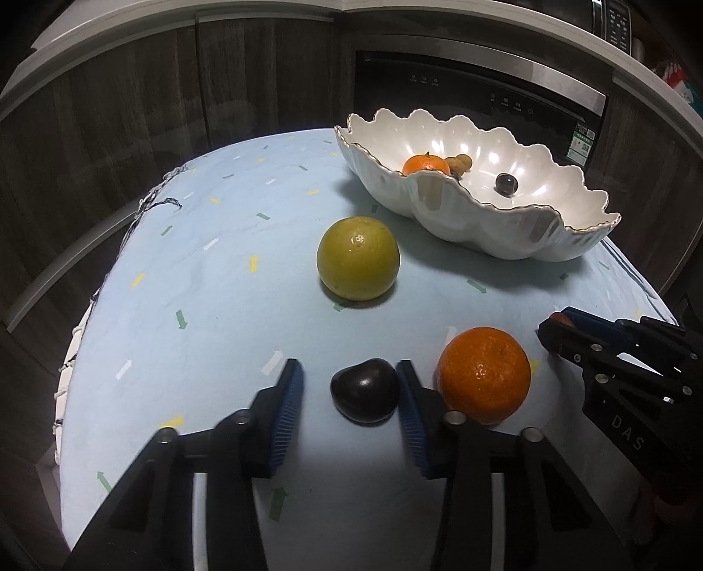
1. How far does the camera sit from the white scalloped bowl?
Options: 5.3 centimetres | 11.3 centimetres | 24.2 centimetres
11.3 centimetres
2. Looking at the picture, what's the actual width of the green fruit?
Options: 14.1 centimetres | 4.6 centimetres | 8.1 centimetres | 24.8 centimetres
4.6 centimetres
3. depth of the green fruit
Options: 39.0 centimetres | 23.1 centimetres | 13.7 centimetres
13.7 centimetres
